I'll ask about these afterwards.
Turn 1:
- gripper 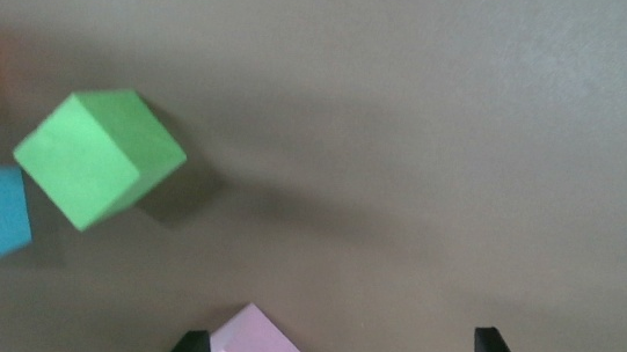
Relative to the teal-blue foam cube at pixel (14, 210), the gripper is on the right.
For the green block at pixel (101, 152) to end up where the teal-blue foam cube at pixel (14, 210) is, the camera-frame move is 10.4cm left, 4.0cm down and 6.4cm forward.
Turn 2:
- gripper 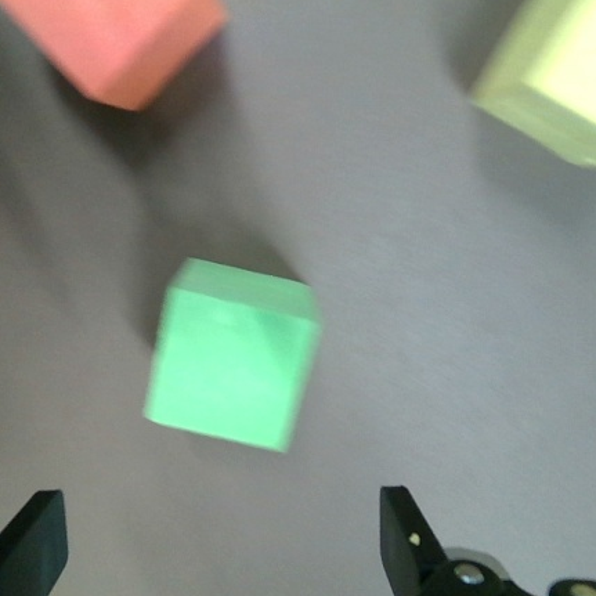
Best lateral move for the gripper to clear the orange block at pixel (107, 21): right.
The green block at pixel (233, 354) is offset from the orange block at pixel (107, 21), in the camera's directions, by 4.2cm right, 11.9cm down and 3.4cm forward.
